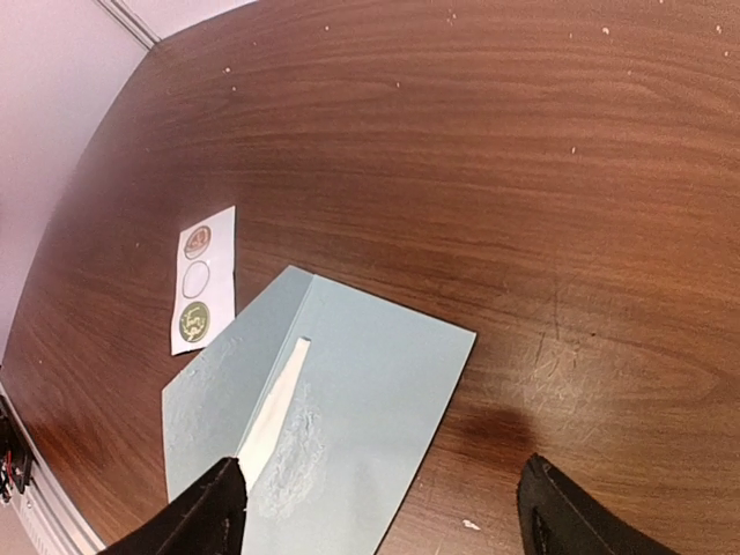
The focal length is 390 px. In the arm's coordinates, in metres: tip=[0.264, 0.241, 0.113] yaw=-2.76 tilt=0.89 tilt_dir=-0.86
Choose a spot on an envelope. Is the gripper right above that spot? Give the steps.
Envelope: at (370, 382)
Spot straight below the gripper: (461, 458)
Offset right in the picture ≈ -0.048 m
Offset up in the picture ≈ 0.045 m
Picture right, in the arm's axes = (cos(yaw), sin(yaw)) = (cos(-2.76), sin(-2.76)) = (-0.928, -0.372)
Picture up, in the arm's axes = (-sin(yaw), cos(yaw)) = (0.372, -0.928)
Move = offset right × picture right + offset up × picture up = -0.048 × (-0.928, -0.372) + 0.045 × (0.372, -0.928) = (0.061, -0.024) m
Target = tip + move = (0.264, 0.241) + (0.061, -0.024) = (0.325, 0.217) m
Distance to move = √(0.061² + (-0.024)²) = 0.066 m
Lined up (within 0.02 m)? 0.066 ≥ 0.02, so no
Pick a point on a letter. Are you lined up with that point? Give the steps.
Letter: at (272, 405)
Spot straight below the gripper: (461, 458)
Offset right in the picture ≈ -0.114 m
Offset up in the picture ≈ 0.033 m
Picture right, in the arm's axes = (cos(yaw), sin(yaw)) = (cos(-2.76), sin(-2.76)) = (-0.928, -0.372)
Picture up, in the arm's axes = (-sin(yaw), cos(yaw)) = (0.372, -0.928)
Move = offset right × picture right + offset up × picture up = -0.114 × (-0.928, -0.372) + 0.033 × (0.372, -0.928) = (0.118, 0.012) m
Target = tip + move = (0.264, 0.241) + (0.118, 0.012) = (0.382, 0.253) m
Distance to move = √(0.118² + 0.012²) = 0.119 m
Lined up (within 0.02 m)? 0.119 ≥ 0.02, so no
